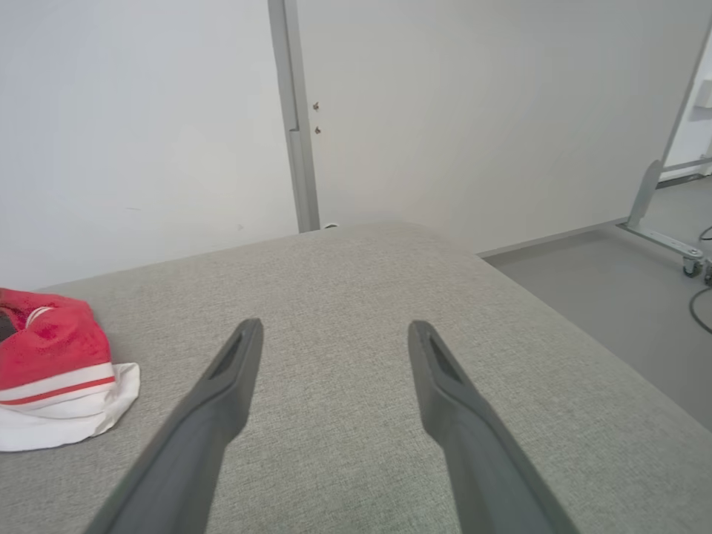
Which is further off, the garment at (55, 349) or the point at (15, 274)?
It would be the point at (15, 274).
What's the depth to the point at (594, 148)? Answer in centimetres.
Somewhere near 90.1 cm.
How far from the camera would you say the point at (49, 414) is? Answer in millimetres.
About 216 mm.
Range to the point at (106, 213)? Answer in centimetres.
Looks like 48.1 cm.
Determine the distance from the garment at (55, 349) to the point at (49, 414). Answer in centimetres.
I get 4.1 cm.
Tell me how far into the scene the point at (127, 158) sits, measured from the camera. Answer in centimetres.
Looks like 46.1 cm.
